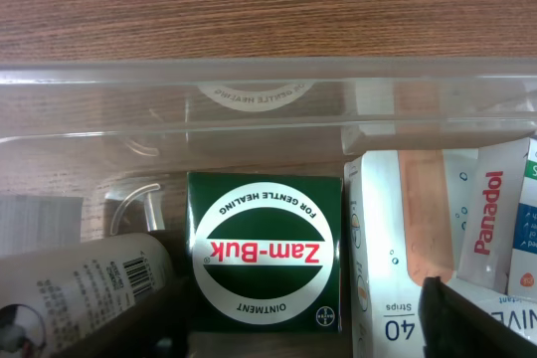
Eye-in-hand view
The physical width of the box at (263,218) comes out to 0.058 metres.
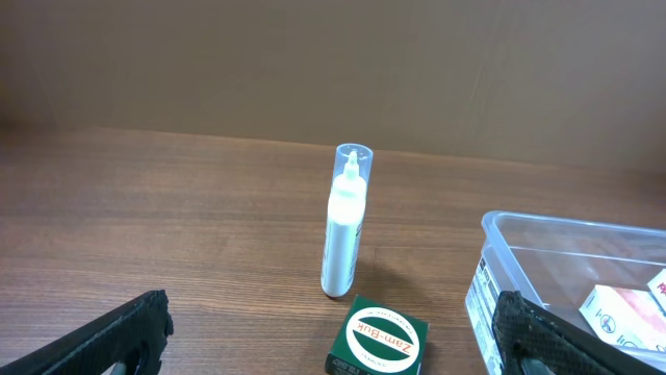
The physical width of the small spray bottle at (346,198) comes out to 0.028 metres.
